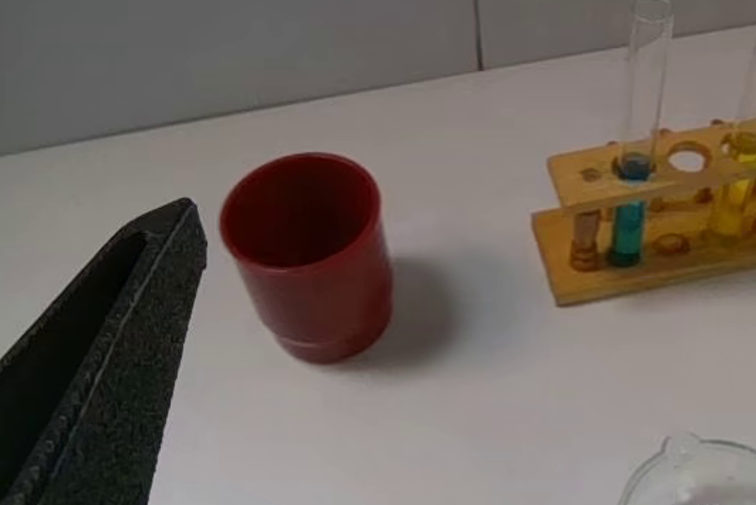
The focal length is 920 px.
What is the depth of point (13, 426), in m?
0.085
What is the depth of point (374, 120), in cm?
62.3
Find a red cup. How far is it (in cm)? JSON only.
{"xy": [299, 212], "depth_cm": 51.1}
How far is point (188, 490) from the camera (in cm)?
46.2
